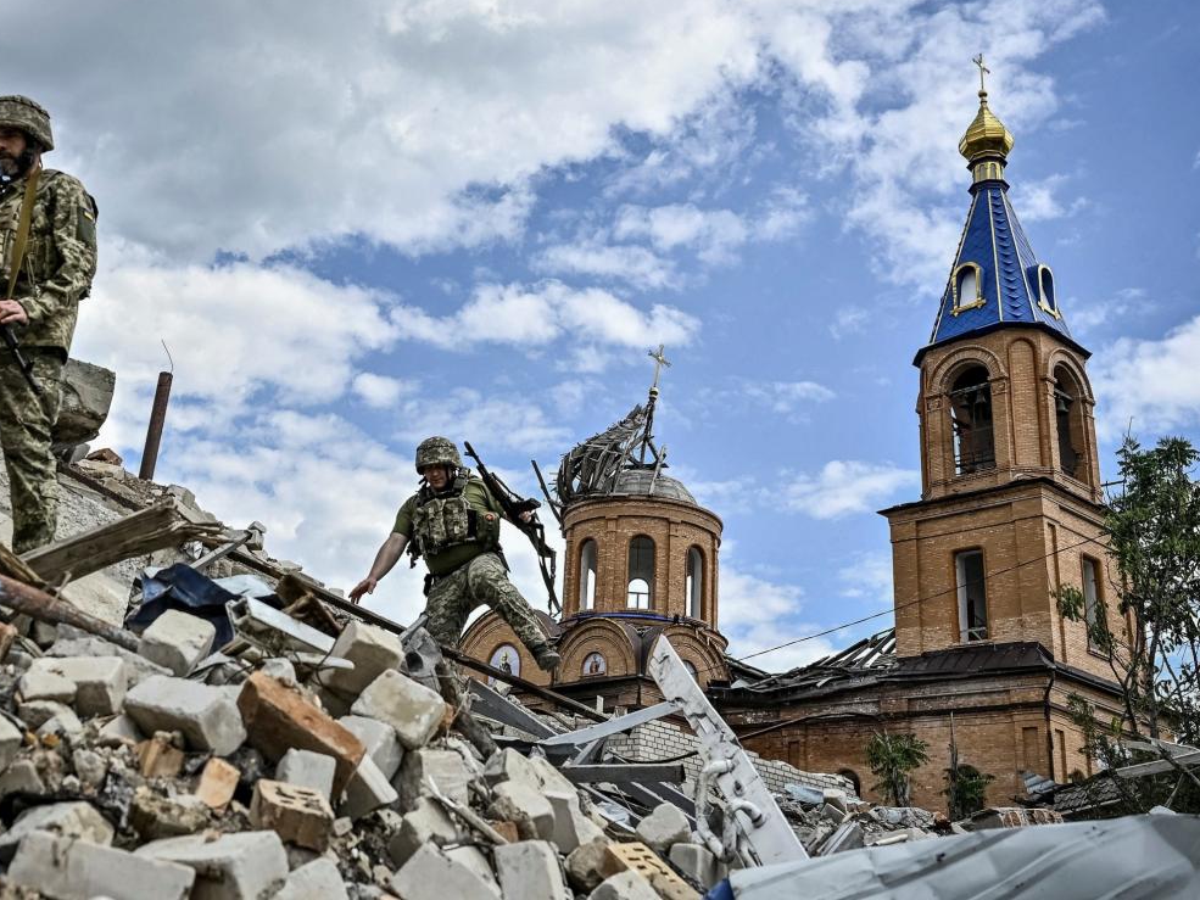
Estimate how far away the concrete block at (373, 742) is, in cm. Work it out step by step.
Edge pixels: (342, 716), (393, 778)
Real size ≈ 25.5 cm
Size in pixels = √((393 - 342)² + (778 - 716)²) = 80 px
Focal length ≈ 1360 px
Distance = focal length · real size / size in pixels = 1360 · 25.5 / 80 = 433.5 cm
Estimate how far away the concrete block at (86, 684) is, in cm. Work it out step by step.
Edge pixels: (19, 685), (128, 685)
Real size ≈ 31.8 cm
Size in pixels = 128 - 19 = 109 px
Distance = focal length · real size / size in pixels = 1360 · 31.8 / 109 = 396.8 cm
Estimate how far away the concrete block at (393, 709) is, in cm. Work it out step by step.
Edge pixels: (367, 686), (438, 730)
Real size ≈ 27.9 cm
Size in pixels = √((438 - 367)² + (730 - 686)²) = 84 px
Distance = focal length · real size / size in pixels = 1360 · 27.9 / 84 = 451.7 cm
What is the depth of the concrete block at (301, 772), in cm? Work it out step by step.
Edge pixels: (276, 765), (332, 788)
Real size ≈ 17.4 cm
Size in pixels = √((332 - 276)² + (788 - 765)²) = 61 px
Distance = focal length · real size / size in pixels = 1360 · 17.4 / 61 = 387.9 cm
